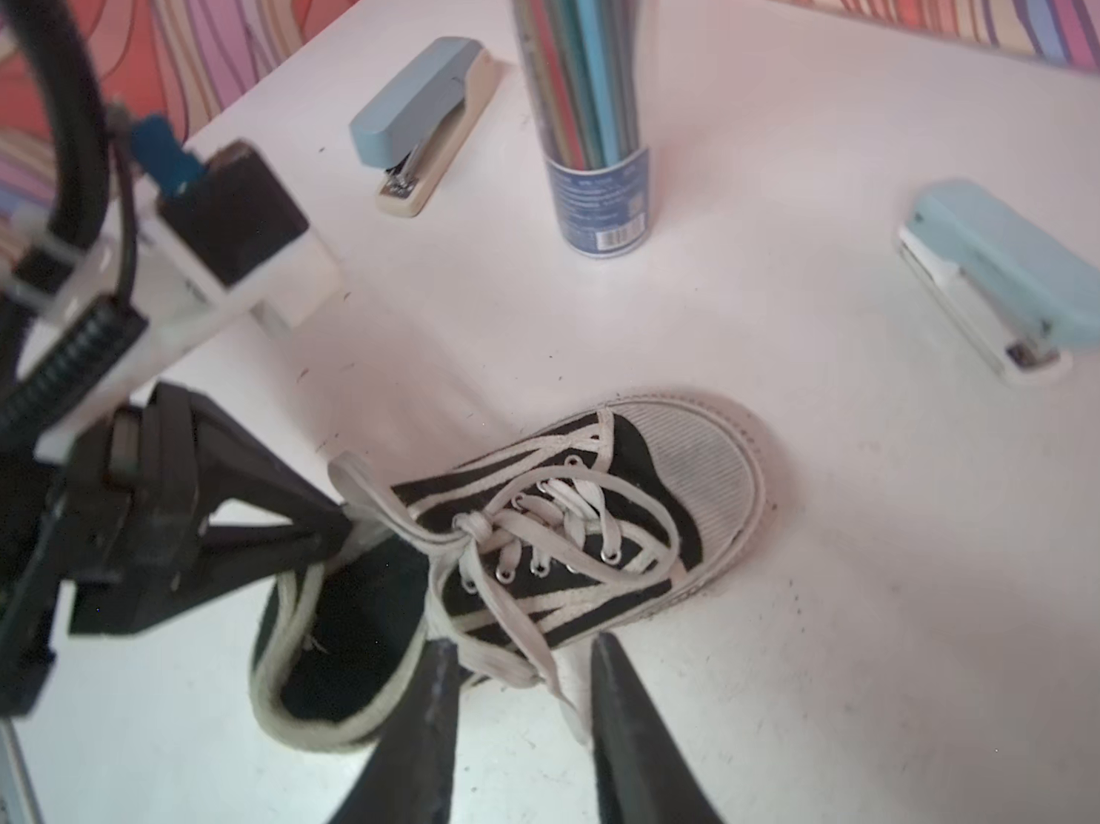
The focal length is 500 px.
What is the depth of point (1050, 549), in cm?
22.1
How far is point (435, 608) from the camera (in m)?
0.20
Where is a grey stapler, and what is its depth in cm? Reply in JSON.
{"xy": [412, 128], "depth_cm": 36.5}
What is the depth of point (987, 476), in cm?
23.9
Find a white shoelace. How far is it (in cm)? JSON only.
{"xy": [550, 523], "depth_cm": 23.8}
